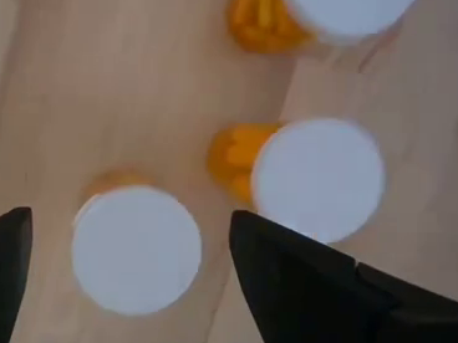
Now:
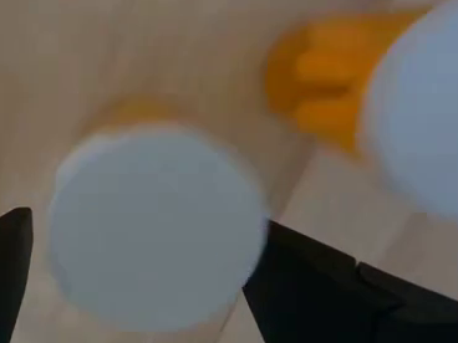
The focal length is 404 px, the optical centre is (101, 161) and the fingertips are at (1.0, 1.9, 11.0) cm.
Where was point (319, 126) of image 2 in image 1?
[242, 193]
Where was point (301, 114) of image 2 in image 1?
[234, 185]
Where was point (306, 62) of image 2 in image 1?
[232, 152]
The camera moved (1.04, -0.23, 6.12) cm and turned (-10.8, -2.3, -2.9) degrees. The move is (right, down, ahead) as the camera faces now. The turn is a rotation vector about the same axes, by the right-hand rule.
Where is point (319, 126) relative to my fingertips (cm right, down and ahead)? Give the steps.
Same point in image 1: (242, 193)
Lens distortion: small
Without the rotation = (242, 193) rotated by (10.8, 2.3, 2.9) degrees = (261, 124)
Parallax in x = 261 - 319 = -58 px
Pixels from centre = 261 - 101 = 160 px
Depth = (focal length * move right - pixels from centre * move ahead) / parallax = (404 * 1.04 - 160 * 6.12) / (-58) = (420.16 - 979.2) / (-58) = -559.04 / (-58) = 9.6 cm
Right of the camera = (x - centre x) * depth / focal length = (319 - 101) * 9.6 / 404 = 5.2 cm
Down from the camera = (y - centre y) * depth / focal length = (126 - 161) * 9.6 / 404 = -0.8 cm
From the fingertips = (right, down, depth) - fingertips = (5.2, -0.8, 9.6) - (1.0, 1.9, 11.0) = (4.2, -2.7, -1.4) cm
Would closing now pinch that exact spot? no
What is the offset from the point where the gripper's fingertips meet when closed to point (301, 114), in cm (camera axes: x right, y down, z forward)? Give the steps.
Same point in image 1: (234, 185)
Lens distortion: small
Without the rotation = (234, 185) rotated by (10.8, 2.3, 2.9) degrees = (254, 116)
Parallax in x = 254 - 301 = -47 px
Pixels from centre = 254 - 101 = 153 px
Depth = (focal length * move right - pixels from centre * move ahead) / parallax = (404 * 1.04 - 153 * 6.12) / (-47) = (420.16 - 936.36) / (-47) = -516.2 / (-47) = 11.0 cm
Right of the camera = (x - centre x) * depth / focal length = (301 - 101) * 11.0 / 404 = 5.4 cm
Down from the camera = (y - centre y) * depth / focal length = (114 - 161) * 11.0 / 404 = -1.3 cm
From the fingertips = (right, down, depth) - fingertips = (5.4, -1.3, 11.0) - (1.0, 1.9, 11.0) = (4.4, -3.2, 0.0) cm
Would closing now pinch that exact spot? no
